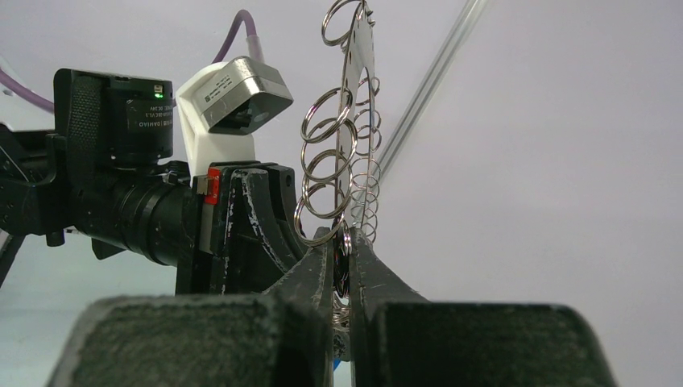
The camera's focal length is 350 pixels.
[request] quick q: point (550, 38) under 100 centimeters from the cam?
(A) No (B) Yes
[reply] B
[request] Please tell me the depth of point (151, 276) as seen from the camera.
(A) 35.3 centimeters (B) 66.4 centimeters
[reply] B
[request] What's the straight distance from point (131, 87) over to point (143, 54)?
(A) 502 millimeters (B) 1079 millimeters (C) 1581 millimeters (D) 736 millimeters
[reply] A
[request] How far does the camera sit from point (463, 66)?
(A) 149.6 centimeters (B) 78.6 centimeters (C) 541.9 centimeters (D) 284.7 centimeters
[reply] B
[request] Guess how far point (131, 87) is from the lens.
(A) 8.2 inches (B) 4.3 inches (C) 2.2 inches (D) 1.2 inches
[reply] A
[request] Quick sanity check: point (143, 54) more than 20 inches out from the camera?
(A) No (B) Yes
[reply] B
